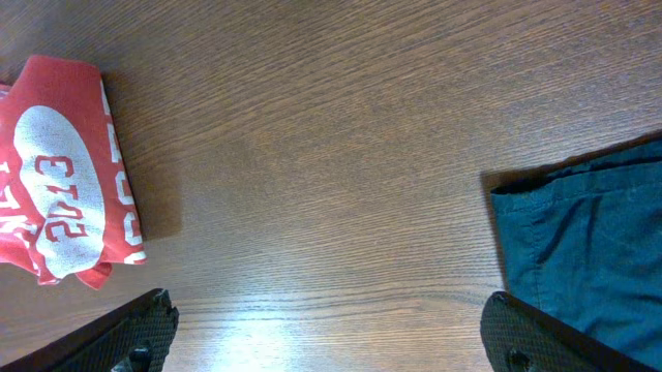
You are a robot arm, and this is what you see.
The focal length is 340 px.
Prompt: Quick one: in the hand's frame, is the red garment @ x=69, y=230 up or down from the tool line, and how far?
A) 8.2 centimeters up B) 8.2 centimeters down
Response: B

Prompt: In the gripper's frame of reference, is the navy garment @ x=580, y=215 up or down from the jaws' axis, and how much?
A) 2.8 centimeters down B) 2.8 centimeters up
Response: A

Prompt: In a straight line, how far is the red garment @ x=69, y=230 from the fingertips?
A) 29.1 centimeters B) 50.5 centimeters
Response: A

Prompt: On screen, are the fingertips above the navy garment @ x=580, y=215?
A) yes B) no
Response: B

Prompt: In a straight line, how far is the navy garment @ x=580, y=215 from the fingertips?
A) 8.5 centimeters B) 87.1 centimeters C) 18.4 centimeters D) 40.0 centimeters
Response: C

